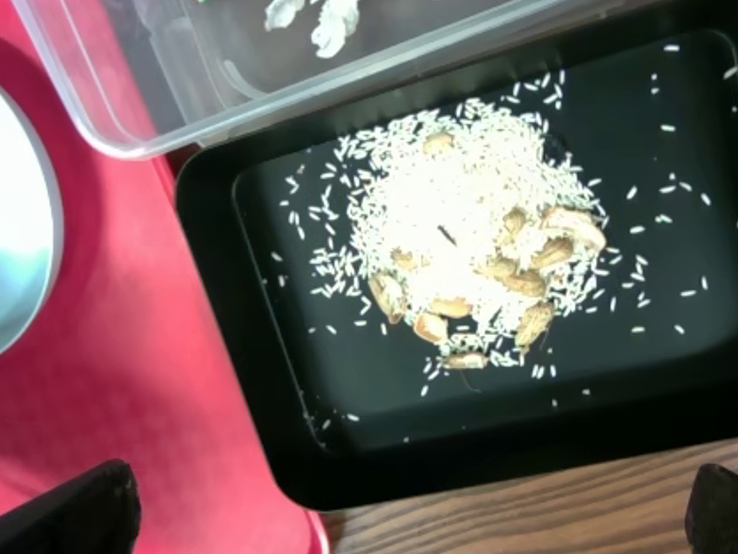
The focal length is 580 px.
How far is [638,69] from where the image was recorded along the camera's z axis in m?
0.248

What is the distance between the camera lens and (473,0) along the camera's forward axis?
0.834 feet

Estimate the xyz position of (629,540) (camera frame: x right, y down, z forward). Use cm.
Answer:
(14.1, 14.3, 29.9)

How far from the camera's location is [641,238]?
0.263m

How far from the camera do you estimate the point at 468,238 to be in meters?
0.276

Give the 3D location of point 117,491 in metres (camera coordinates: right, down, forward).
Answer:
(-0.039, 0.033, 0.091)

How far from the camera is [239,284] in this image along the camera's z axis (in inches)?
11.70

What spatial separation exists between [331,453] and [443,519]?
0.073 meters

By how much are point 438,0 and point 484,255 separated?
0.389 ft

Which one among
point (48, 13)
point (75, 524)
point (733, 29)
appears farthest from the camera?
point (733, 29)

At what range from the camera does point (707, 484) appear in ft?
0.280

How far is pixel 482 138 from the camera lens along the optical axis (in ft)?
0.877

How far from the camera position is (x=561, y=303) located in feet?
0.906

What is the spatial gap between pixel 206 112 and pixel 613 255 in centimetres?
21.0

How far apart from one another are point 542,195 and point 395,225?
0.072 meters

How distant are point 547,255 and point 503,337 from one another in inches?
1.85

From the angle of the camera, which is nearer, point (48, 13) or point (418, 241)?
point (48, 13)

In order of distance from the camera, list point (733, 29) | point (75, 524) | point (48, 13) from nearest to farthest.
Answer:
point (75, 524) < point (48, 13) < point (733, 29)

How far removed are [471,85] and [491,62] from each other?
15 mm

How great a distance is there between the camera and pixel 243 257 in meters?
0.302

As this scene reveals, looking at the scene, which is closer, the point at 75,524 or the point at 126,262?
the point at 75,524

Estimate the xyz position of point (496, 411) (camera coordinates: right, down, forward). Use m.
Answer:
(0.067, 0.071, 0.297)

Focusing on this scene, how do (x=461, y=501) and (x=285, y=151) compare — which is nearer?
(x=285, y=151)
